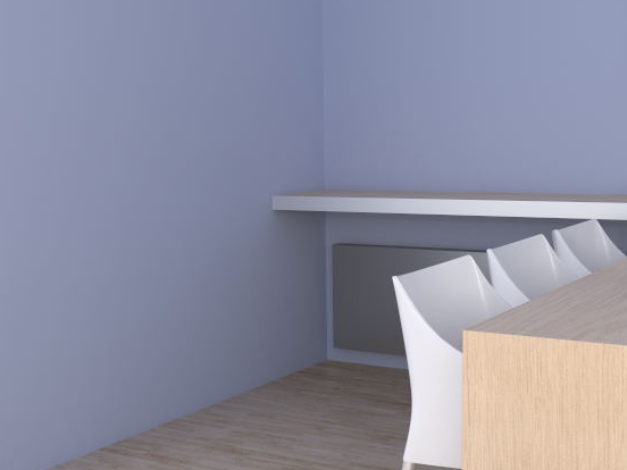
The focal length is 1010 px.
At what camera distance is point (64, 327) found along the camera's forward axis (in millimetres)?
3424

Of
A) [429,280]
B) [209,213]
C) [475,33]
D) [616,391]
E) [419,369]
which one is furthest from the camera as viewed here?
[475,33]

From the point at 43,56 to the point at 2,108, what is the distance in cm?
25

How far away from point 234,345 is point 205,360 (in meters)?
0.21

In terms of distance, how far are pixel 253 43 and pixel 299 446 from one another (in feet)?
5.75

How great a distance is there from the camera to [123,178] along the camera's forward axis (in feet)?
12.0

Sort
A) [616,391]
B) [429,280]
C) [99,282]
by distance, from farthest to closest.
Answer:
1. [99,282]
2. [429,280]
3. [616,391]

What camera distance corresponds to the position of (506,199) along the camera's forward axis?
4004mm

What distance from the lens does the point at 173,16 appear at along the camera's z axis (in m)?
3.87

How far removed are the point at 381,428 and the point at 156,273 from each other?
1.04m

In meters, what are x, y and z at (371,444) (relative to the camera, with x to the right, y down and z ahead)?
(0.21, 0.76, 3.60)

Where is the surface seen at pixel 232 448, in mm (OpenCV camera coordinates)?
(-291, 767, 3569)

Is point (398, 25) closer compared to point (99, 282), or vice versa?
point (99, 282)

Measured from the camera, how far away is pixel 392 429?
378cm

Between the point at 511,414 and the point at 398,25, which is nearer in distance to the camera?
the point at 511,414

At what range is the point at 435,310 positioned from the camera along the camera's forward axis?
2546mm

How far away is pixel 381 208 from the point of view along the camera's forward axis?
4216 mm

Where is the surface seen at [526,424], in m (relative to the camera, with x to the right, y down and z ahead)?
(0.42, 0.37, 1.97)

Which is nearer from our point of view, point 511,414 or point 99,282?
point 511,414

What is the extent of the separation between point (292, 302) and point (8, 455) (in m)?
1.75

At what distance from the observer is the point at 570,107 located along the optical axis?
423 centimetres

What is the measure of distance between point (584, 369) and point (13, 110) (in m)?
2.07

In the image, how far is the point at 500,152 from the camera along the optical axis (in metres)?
4.41
